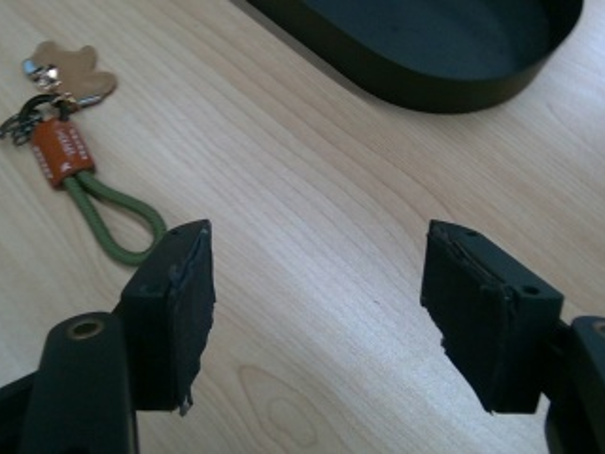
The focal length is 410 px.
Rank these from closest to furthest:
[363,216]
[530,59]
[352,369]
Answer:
[352,369]
[363,216]
[530,59]

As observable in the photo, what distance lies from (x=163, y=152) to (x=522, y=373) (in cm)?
20.0

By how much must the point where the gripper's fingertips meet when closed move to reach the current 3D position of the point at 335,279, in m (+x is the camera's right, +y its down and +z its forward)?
(0.013, 0.019, 0.090)

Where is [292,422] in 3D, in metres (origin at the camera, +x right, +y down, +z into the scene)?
(-0.005, 0.085, 0.178)

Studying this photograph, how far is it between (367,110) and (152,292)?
0.199 meters

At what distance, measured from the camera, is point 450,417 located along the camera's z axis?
0.600 feet

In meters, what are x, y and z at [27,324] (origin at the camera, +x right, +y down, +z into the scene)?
(-0.129, 0.046, 0.186)

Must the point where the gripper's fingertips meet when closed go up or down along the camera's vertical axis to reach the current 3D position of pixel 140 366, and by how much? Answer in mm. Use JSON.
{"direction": "down", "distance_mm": 18}

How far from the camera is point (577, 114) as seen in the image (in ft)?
0.811

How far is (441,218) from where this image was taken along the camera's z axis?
21.8 cm

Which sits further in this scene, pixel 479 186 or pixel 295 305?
pixel 479 186

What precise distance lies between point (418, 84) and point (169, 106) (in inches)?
5.50

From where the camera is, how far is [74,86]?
9.10 inches

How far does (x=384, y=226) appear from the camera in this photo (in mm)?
214

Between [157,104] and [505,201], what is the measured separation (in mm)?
200

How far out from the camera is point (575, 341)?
0.217 feet

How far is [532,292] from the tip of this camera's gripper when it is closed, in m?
0.054

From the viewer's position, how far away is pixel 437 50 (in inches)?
10.18

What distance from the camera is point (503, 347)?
0.235 feet

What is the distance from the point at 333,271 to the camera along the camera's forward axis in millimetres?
204

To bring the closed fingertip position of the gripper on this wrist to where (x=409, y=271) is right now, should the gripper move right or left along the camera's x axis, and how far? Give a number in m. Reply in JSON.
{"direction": "right", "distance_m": 0.049}

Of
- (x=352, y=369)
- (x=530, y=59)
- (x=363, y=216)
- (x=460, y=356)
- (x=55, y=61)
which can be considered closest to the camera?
(x=460, y=356)

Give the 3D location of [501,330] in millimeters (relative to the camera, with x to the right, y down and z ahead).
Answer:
(34, 18, 71)

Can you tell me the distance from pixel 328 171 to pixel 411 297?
0.079 meters

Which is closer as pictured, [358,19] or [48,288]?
[48,288]

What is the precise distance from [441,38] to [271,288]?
191 mm
